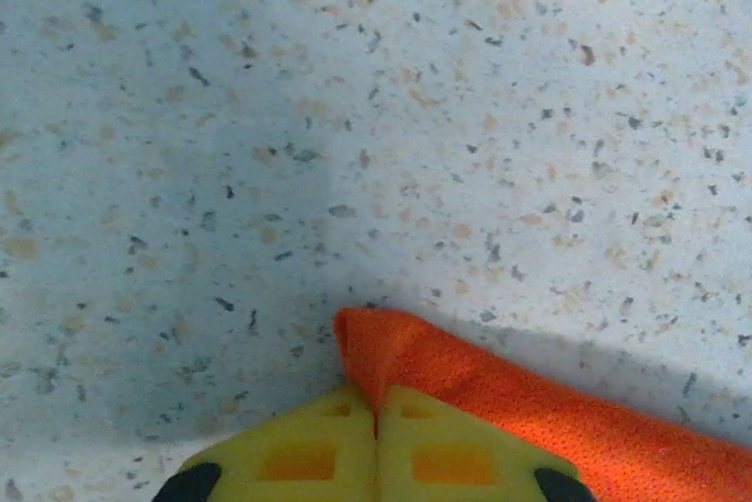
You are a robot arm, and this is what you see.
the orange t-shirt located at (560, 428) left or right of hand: right
